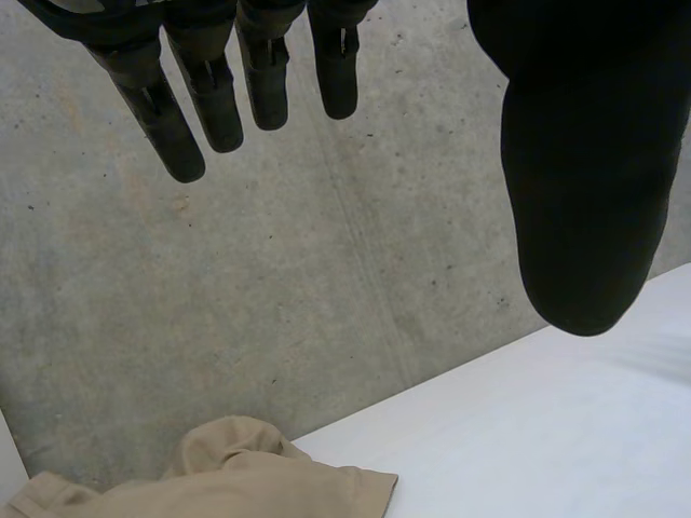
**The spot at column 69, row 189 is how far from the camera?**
~24.1 inches

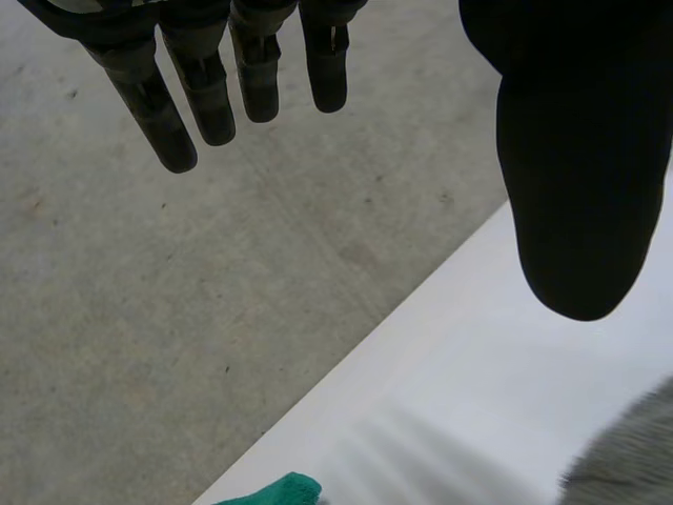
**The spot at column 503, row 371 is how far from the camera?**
~13.0 inches

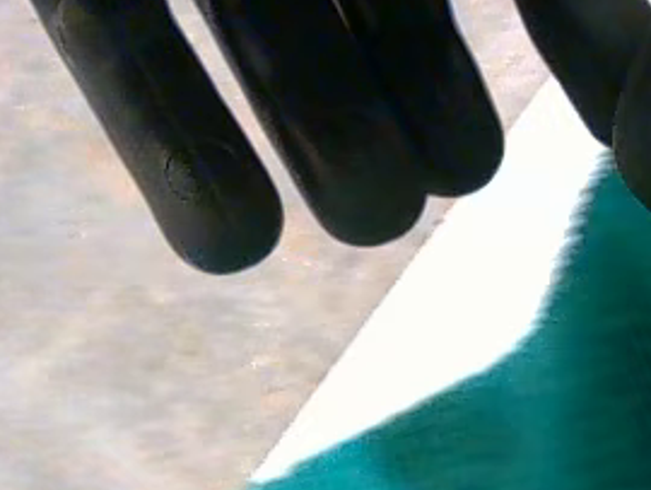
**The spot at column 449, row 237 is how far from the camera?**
~18.9 inches

